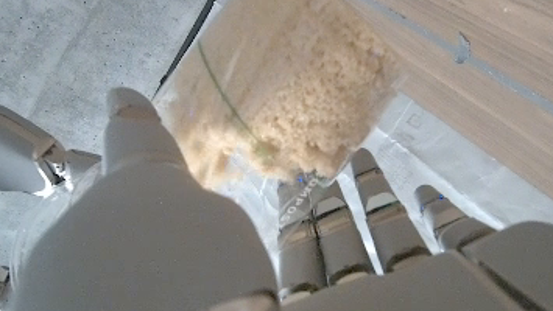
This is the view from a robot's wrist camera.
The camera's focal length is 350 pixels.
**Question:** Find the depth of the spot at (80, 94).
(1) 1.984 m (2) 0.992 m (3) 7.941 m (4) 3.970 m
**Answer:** 2

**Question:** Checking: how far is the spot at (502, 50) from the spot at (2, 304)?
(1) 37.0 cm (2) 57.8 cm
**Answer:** 1

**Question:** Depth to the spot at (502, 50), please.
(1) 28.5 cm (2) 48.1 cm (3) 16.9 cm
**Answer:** 1

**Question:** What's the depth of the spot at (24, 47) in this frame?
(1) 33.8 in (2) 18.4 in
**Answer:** 1

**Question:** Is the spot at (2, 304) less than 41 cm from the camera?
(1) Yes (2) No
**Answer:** 1

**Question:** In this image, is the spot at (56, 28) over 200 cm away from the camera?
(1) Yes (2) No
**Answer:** 2

